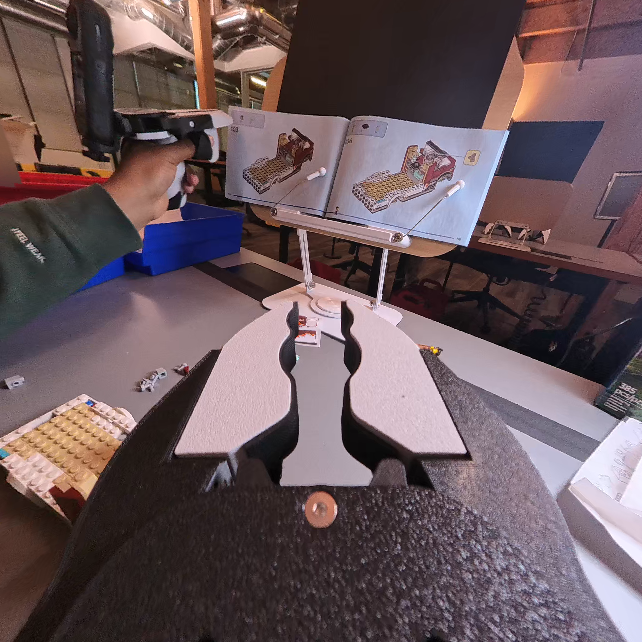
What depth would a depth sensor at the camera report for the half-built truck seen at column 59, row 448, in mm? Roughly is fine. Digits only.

200

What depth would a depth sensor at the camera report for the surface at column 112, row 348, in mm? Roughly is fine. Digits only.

335

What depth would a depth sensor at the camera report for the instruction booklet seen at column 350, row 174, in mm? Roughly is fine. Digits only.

352

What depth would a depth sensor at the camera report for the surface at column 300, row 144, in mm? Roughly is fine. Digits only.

383

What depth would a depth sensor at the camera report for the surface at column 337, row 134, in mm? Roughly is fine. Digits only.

361

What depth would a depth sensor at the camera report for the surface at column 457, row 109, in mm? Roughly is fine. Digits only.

311

